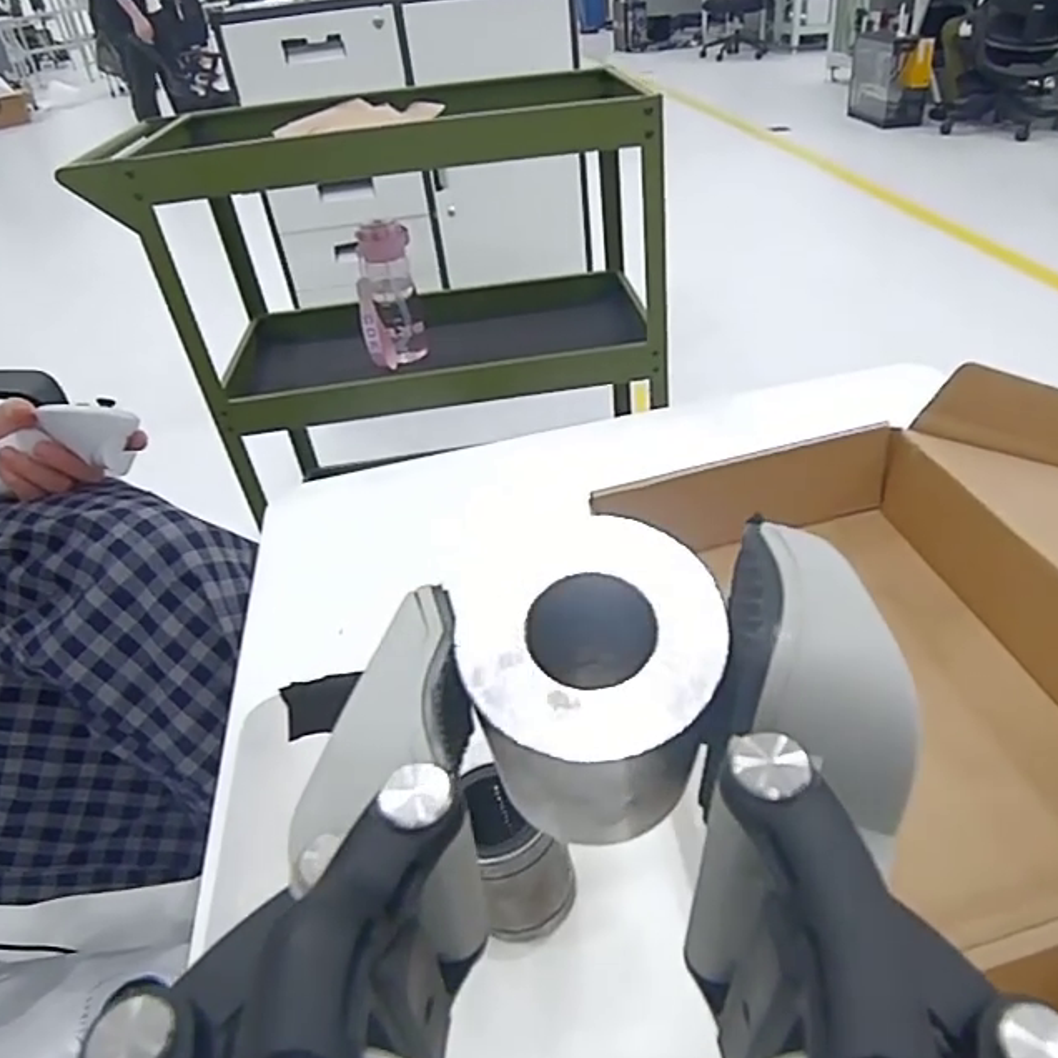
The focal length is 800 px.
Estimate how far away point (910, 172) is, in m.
3.167
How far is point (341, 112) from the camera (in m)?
1.075
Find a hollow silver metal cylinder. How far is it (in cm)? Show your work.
Position in the image: (614, 717)
Edge pixels: (484, 726), (727, 636)
Size in the image = sqrt((727 - 484)^2 + (726 - 636)^2) = 259 px
Physical size ≈ 3.5 cm
Depth = focal length * physical size / size in the image = 800 * 3.5 / 259 = 10.8 cm
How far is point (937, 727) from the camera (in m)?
0.408
